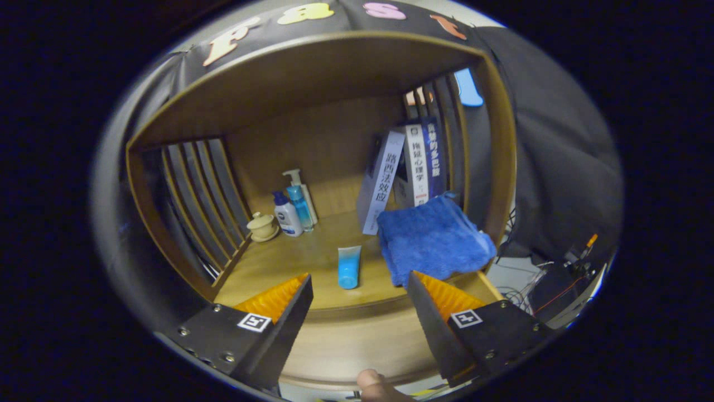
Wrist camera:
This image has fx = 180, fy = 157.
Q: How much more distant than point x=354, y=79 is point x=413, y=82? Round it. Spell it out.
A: Four centimetres.
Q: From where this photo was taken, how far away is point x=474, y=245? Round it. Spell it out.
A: Twenty-three centimetres.
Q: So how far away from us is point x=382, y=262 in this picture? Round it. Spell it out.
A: Thirty-two centimetres.
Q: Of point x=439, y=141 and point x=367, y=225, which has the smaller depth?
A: Point x=439, y=141.
